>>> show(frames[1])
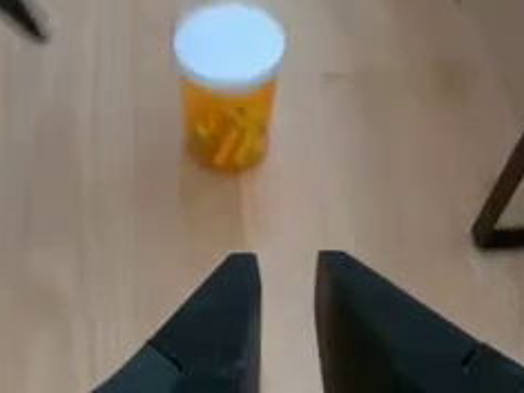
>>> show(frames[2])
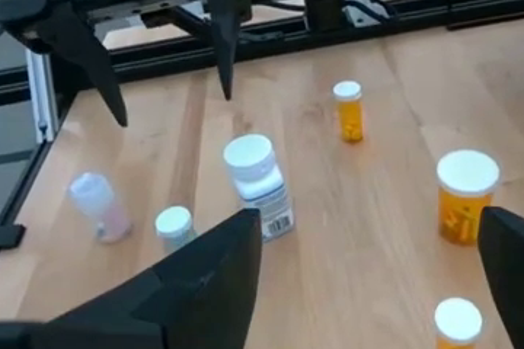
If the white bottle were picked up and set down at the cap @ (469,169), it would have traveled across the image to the right.
